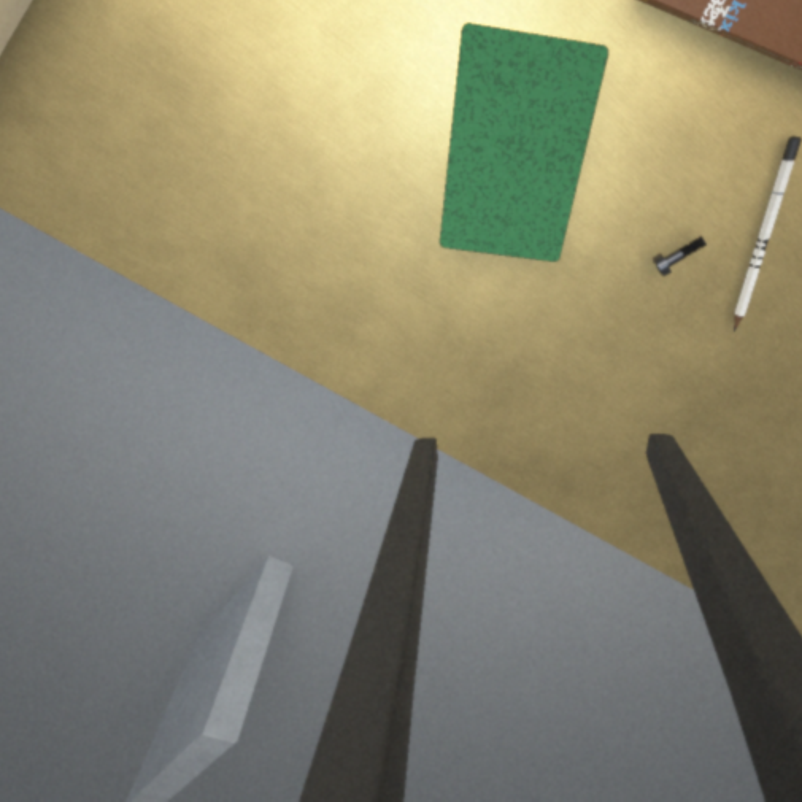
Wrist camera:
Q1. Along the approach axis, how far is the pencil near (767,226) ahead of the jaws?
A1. 24.0 centimeters.

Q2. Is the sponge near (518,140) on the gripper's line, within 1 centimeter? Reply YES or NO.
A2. NO.

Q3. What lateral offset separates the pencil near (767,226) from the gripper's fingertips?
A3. Right 16.3 centimeters.

